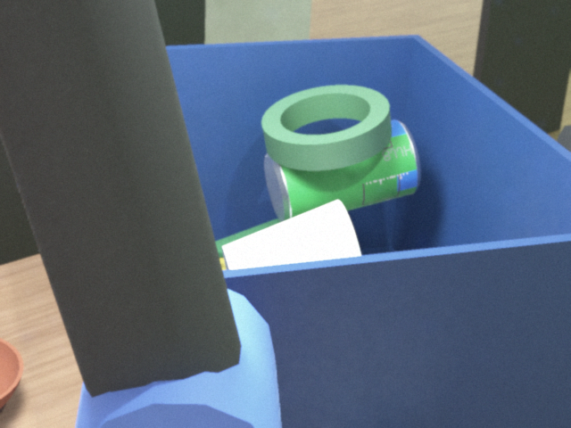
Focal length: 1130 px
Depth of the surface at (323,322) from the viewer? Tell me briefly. Maybe 65.8 centimetres.
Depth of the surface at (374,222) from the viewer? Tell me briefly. Maybe 111.4 centimetres.
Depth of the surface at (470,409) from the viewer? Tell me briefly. Maybe 72.3 centimetres.
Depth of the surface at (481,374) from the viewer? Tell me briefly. Maybe 71.3 centimetres.
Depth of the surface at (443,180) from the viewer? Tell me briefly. Maybe 100.0 centimetres.
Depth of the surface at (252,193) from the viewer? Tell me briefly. Maybe 105.8 centimetres.
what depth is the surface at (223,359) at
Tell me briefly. 51.8 centimetres, roughly.
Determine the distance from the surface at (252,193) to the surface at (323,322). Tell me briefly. Around 41.2 centimetres, point to point.
